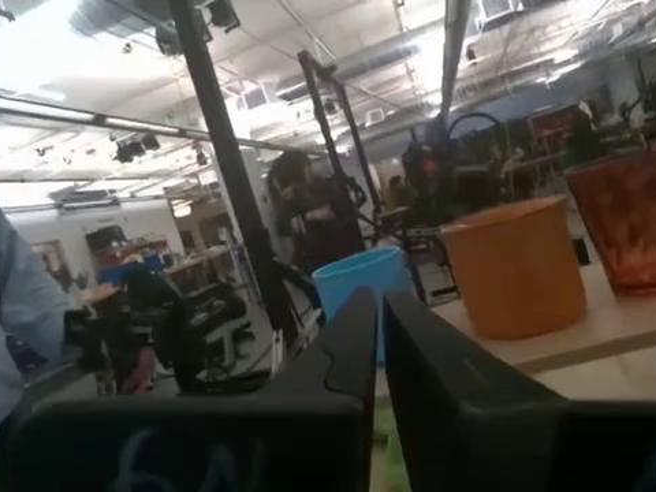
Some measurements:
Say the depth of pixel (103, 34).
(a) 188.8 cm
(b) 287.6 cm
(b) 287.6 cm
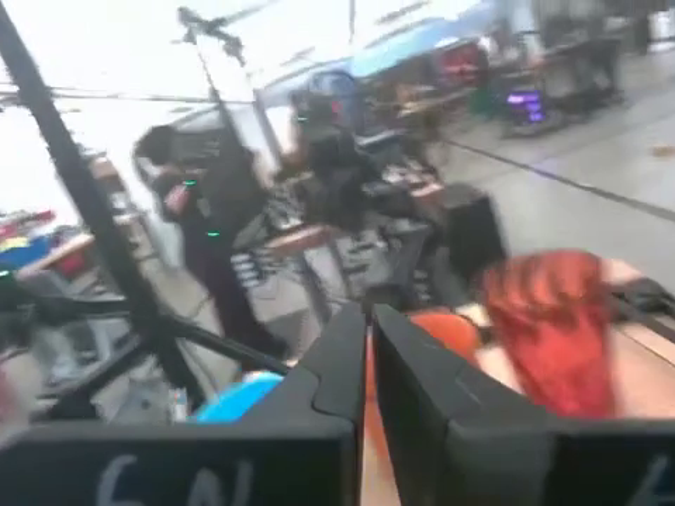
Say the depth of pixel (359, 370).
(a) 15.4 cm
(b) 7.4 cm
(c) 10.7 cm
(b) 7.4 cm
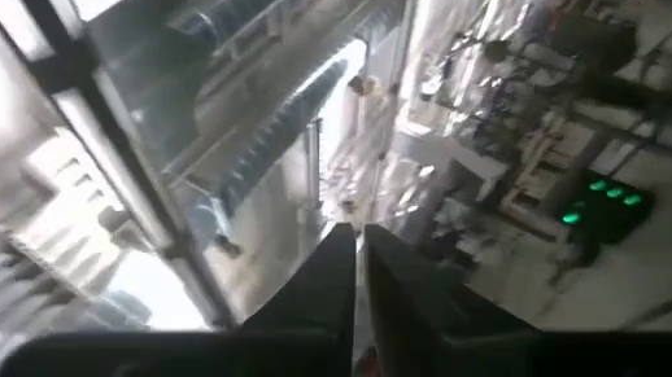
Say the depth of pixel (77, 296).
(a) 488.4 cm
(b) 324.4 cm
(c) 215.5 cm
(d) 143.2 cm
(c) 215.5 cm
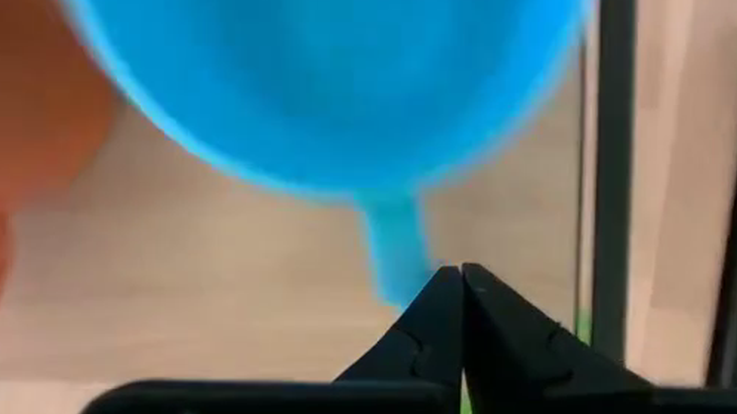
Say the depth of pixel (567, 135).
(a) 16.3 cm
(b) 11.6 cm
(a) 16.3 cm
